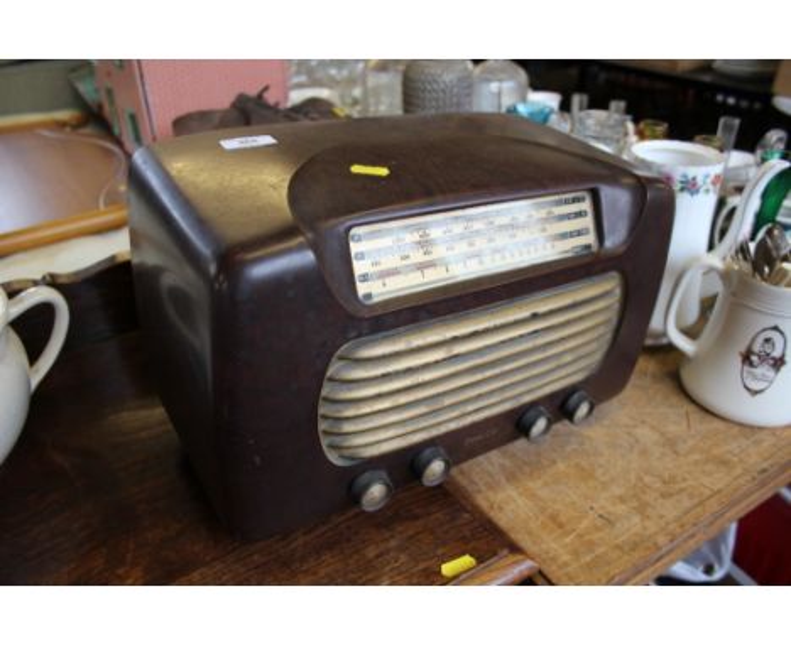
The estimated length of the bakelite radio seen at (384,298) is 16.5in.
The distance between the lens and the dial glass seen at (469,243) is 30.2in.
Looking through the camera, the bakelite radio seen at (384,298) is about 29.0in away.
